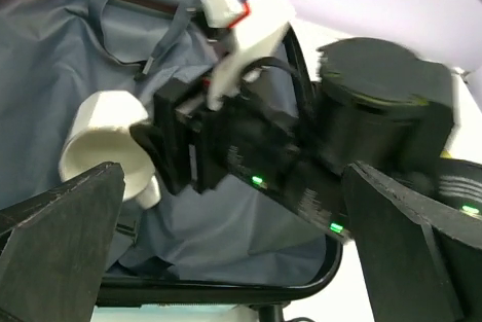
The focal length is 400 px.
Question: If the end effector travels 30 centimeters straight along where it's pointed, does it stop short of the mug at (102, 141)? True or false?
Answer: false

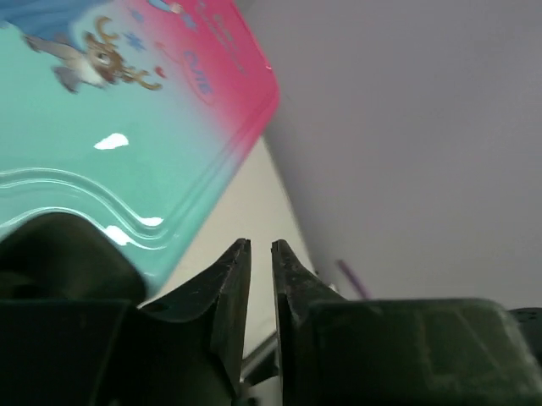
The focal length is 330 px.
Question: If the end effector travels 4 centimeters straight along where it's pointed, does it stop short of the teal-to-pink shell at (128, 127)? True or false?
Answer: true

